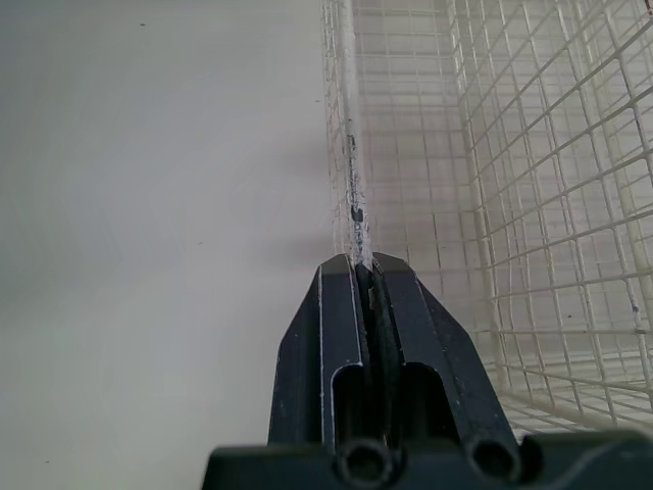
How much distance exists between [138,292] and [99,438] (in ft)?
0.208

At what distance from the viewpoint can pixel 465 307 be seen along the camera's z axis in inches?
7.73

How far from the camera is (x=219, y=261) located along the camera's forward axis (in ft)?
0.619

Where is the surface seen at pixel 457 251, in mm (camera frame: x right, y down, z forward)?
(66, 4, 202)

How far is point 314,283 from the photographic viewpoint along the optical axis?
79 millimetres

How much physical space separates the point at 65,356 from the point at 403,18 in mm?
242

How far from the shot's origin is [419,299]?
73 mm

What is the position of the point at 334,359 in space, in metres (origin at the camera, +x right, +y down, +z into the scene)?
(0.001, 0.018, 0.063)

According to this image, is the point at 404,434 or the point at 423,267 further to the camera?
the point at 423,267

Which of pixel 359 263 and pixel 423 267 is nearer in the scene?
pixel 359 263

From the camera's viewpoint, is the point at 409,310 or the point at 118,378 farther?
the point at 118,378

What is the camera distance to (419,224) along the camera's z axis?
20.3 cm

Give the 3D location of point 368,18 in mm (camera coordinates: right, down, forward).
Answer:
(24, -125, 223)

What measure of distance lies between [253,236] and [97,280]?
73mm

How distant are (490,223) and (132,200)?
0.583 feet

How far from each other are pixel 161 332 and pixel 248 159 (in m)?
0.091

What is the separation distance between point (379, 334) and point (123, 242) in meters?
0.155

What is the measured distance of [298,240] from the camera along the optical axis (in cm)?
19.5

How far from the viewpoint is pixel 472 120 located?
21.6 cm

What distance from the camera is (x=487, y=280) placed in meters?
0.200

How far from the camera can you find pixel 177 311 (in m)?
0.183
